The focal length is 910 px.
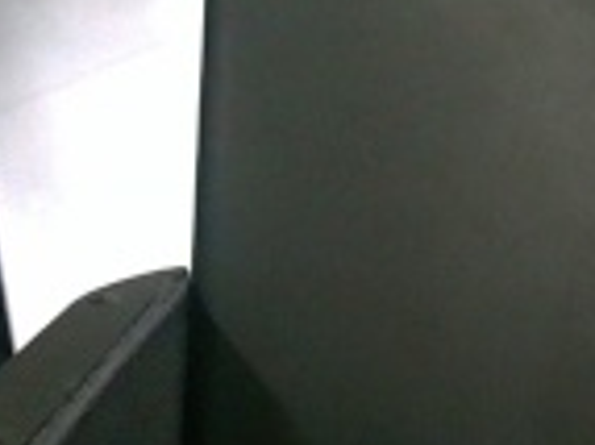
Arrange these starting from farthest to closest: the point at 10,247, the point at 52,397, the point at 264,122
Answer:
the point at 10,247
the point at 264,122
the point at 52,397

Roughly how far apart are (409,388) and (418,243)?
13mm

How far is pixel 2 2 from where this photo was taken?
1.260 ft

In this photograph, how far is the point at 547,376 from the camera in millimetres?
77

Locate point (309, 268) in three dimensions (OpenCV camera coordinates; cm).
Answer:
(0.1, 0.4, 8.6)

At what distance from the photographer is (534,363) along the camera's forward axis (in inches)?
3.05

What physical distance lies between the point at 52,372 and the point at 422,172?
1.44 inches

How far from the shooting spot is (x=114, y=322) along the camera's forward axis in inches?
3.20

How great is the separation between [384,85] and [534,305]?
0.085 ft

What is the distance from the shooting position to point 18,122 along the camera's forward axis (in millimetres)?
335

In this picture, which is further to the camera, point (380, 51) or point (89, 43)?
point (89, 43)

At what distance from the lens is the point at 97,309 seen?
0.085 metres

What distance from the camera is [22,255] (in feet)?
0.961

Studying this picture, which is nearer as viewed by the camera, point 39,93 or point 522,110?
point 522,110

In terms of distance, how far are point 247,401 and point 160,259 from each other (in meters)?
0.195

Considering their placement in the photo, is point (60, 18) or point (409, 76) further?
point (60, 18)

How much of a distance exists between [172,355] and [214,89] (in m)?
0.027

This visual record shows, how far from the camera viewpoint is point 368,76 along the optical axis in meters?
0.089

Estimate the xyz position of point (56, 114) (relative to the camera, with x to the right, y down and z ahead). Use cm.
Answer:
(-8.0, -3.6, 33.2)

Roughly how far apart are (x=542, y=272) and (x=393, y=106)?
0.022 metres

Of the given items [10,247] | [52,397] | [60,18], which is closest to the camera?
[52,397]

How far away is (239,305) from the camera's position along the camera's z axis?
0.283ft

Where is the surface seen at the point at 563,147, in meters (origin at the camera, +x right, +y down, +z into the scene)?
(0.025, -0.007, 0.082)
